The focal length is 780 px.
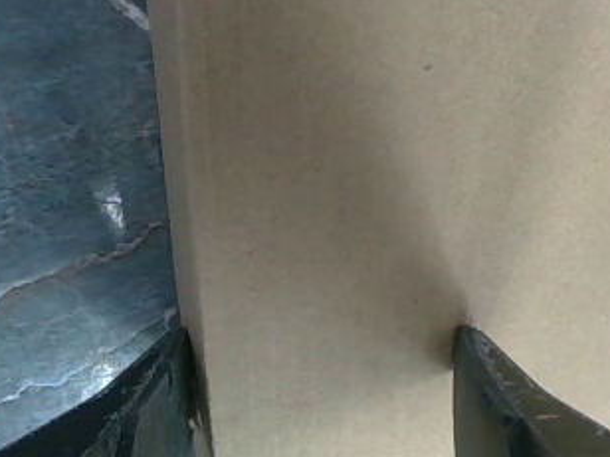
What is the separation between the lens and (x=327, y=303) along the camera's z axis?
0.126 metres

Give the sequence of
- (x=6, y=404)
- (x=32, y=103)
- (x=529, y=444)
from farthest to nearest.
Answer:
(x=6, y=404) > (x=32, y=103) > (x=529, y=444)

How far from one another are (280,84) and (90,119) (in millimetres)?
38

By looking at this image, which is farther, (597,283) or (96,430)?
(597,283)

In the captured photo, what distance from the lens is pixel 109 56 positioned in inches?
4.72

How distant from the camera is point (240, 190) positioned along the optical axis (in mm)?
108

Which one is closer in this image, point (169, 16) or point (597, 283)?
point (169, 16)

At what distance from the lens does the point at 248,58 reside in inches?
3.85

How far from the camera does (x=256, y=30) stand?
9.6 cm

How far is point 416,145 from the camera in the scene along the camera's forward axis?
0.114 meters

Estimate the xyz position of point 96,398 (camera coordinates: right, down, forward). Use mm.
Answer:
(-29, 24, 109)

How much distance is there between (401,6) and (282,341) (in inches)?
2.21

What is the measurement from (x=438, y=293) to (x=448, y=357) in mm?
17

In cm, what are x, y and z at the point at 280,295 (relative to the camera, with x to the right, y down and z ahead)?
(-0.4, 1.1, 12.1)

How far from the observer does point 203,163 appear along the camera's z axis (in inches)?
4.09

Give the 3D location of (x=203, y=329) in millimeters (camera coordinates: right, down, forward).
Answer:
(-16, 16, 120)

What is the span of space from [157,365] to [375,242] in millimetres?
39

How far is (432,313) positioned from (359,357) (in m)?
0.015

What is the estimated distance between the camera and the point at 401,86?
108mm

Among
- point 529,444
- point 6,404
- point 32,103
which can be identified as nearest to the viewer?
point 529,444

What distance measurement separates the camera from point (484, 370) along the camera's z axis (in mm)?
122

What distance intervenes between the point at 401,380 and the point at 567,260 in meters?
0.038
